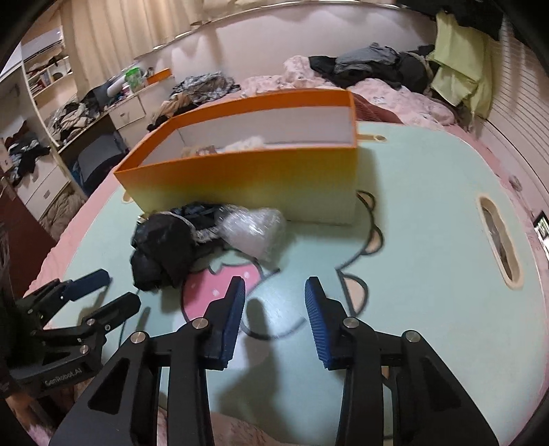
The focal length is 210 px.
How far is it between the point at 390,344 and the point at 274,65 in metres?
1.44

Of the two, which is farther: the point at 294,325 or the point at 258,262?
the point at 258,262

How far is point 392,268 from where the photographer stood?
12.6 centimetres

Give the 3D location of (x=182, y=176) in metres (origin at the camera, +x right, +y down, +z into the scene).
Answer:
(-0.074, -0.046, 0.164)

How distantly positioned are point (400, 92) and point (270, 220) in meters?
0.81

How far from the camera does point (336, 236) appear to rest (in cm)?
15.3

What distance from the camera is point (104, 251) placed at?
0.670 ft

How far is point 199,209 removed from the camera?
169 mm

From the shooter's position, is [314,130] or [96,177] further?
[96,177]

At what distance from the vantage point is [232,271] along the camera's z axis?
0.15 meters

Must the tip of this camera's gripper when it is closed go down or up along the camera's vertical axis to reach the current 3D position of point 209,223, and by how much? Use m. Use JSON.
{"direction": "up", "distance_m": 0.042}

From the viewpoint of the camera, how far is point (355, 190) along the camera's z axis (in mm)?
132

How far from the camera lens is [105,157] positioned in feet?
3.78

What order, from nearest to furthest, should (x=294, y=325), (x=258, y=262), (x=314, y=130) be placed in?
1. (x=294, y=325)
2. (x=258, y=262)
3. (x=314, y=130)

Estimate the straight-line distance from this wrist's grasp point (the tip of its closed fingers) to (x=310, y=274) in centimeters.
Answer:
2.8

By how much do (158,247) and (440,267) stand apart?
0.657 feet

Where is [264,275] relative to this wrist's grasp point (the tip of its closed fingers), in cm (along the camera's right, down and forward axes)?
(-0.5, -0.5, 1.6)

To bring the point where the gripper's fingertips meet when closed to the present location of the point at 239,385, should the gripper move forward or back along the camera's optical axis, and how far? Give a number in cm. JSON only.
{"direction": "back", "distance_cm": 3.1}

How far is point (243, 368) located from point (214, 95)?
1492 millimetres

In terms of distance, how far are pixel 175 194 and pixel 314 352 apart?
17.6cm

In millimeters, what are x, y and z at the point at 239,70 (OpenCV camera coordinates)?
(-201, -1060, 1101)

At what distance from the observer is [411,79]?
0.60 m

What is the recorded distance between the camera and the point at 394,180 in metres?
0.18

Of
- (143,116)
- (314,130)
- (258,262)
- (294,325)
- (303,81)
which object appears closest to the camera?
(294,325)

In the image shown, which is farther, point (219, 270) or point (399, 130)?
point (399, 130)

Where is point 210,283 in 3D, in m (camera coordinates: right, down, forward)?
(-0.044, 0.039, 0.150)

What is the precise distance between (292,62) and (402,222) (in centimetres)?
100.5
